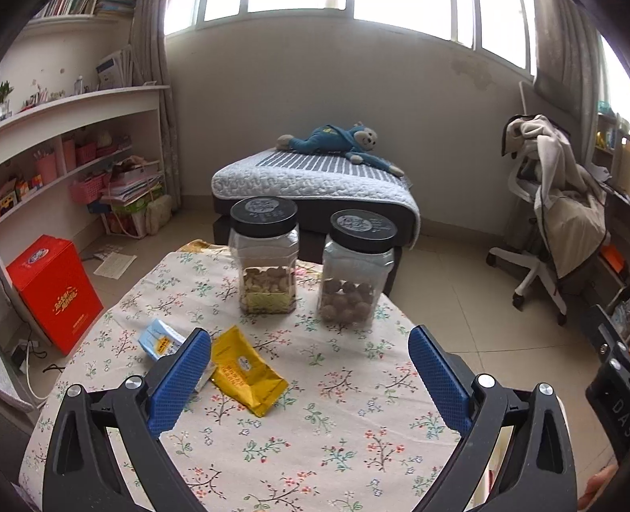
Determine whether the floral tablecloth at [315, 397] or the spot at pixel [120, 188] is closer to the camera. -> The floral tablecloth at [315, 397].
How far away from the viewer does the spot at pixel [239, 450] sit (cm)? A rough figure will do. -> 20 cm.
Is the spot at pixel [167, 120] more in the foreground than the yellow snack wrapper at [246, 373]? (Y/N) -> N.
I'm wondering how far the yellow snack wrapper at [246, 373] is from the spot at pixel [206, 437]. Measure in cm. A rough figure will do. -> 10 cm.
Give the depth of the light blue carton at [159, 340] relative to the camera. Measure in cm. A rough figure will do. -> 28 cm.
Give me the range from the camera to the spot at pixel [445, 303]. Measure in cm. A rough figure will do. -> 81 cm.
